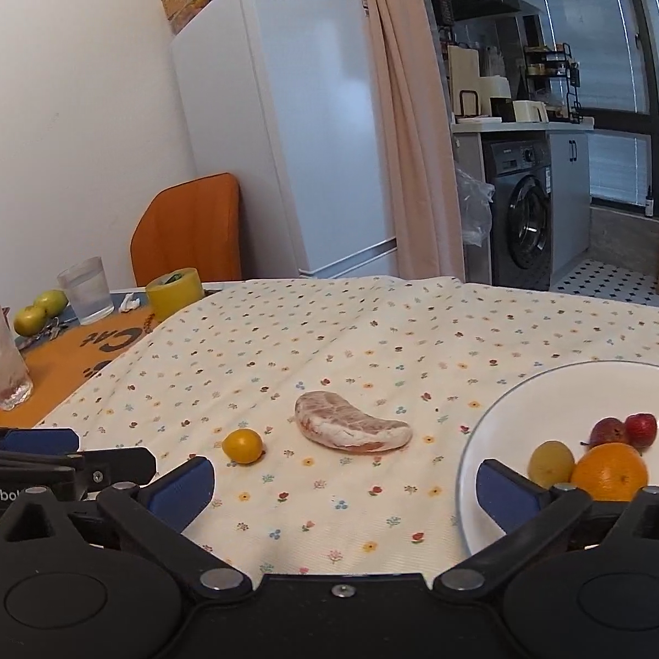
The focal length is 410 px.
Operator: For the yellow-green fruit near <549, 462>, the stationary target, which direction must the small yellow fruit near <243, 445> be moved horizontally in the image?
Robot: Right.
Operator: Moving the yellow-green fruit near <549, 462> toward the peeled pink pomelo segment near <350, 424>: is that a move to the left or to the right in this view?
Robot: Left.
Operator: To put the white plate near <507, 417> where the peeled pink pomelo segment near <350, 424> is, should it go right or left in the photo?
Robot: Left.
